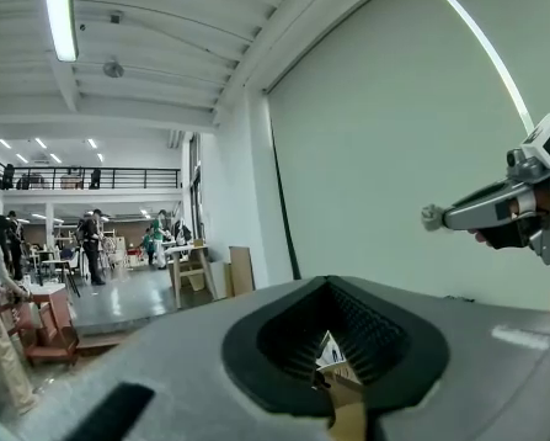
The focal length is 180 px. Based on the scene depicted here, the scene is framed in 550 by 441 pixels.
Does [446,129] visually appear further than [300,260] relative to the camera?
No

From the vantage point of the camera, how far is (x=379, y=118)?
80.9cm

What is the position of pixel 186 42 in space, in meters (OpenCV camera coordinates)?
(-0.929, -1.547, 1.233)

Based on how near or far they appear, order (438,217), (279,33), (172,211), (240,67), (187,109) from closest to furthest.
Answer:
(438,217) → (279,33) → (240,67) → (187,109) → (172,211)

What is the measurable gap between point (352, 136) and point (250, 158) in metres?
0.955

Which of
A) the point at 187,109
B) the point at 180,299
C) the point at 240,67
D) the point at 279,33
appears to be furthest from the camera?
the point at 180,299

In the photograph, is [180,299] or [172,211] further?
[172,211]

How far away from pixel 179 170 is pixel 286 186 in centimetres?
577.9

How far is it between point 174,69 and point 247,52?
0.830 m

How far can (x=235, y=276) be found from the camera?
2.259 meters

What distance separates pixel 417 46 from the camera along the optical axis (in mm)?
506

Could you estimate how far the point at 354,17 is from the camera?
0.737m

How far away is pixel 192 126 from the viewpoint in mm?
2355

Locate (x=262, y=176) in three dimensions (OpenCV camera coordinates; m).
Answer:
(-0.117, -0.386, 1.653)

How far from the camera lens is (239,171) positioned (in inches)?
74.47

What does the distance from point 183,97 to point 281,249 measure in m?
2.204

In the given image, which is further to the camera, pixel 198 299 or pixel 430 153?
pixel 198 299

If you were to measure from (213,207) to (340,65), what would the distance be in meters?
2.530

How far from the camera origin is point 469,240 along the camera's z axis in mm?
543

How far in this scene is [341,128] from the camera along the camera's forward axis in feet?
3.416

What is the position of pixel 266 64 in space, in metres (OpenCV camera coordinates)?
(-0.157, -1.438, 1.407)

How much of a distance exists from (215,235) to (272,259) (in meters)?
1.584

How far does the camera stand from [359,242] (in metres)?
1.073
